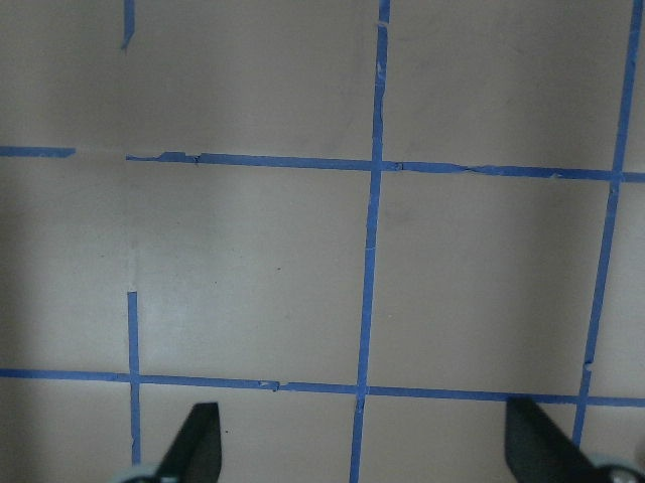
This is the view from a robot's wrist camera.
Tell me the distance from the viewpoint to pixel 595,162. (Unit: meters) Roughly 0.457 m.
Give the depth of pixel 325,239 relative to the camera. (Unit: meters) Roughly 0.474 m.
Of pixel 532,430 and pixel 355,261, which has the smaller depth? Pixel 532,430.
how far pixel 595,162 from pixel 95,32
(Unit: meters) Roughly 0.498 m.
